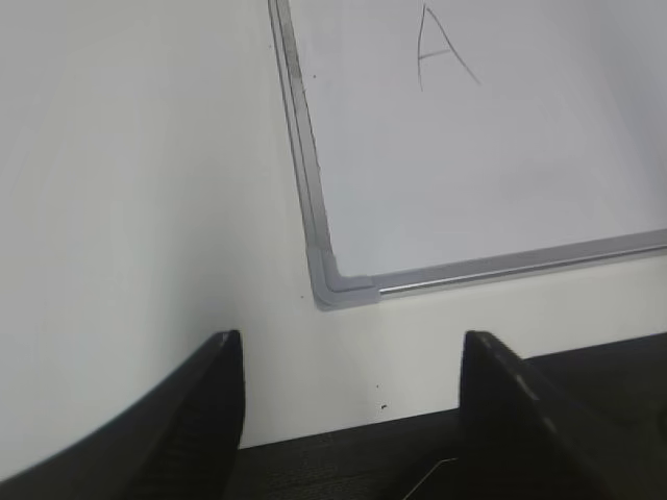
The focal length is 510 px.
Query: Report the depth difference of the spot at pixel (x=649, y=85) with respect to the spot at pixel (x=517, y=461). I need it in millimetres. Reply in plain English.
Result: The spot at pixel (x=649, y=85) is farther by 342 mm.
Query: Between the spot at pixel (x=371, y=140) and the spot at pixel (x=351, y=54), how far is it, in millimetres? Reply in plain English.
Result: roughly 86 mm
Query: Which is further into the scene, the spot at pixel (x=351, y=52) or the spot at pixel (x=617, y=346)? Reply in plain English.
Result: That would be the spot at pixel (x=351, y=52).
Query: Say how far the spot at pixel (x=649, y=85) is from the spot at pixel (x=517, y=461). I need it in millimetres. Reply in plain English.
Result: About 442 mm.
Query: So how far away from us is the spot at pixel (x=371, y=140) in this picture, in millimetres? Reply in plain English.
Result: 417 mm or so.
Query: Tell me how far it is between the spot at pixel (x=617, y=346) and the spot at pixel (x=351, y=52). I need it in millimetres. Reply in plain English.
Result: It comes to 311 mm.
